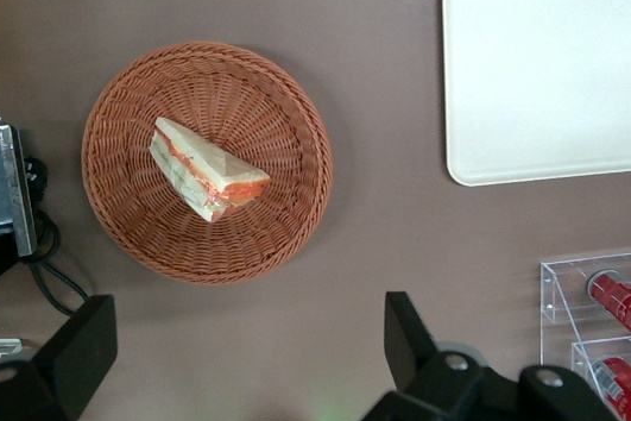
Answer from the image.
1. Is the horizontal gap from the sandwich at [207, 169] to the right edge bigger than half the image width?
Yes.
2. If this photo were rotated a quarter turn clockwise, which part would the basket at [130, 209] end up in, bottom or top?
Top.
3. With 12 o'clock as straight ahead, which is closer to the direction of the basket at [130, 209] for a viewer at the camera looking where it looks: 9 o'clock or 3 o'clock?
9 o'clock.
